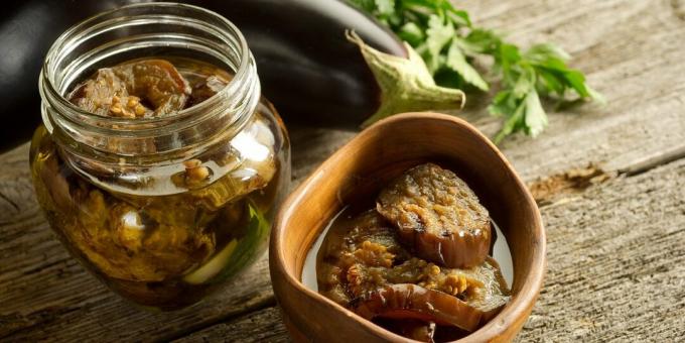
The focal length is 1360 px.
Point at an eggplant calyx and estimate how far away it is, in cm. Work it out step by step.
Pixel: (405, 83)
Endpoints: (346, 34), (458, 109)
Span in the image = sqrt((458 - 346)^2 + (109 - 34)^2) = 135 px
Actual span: about 4.8 cm
Depth = focal length * actual span / span in the image = 1360 * 4.8 / 135 = 48.4 cm
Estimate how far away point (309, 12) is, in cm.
47.5
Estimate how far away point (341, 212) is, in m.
0.43
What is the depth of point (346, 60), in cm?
47.8
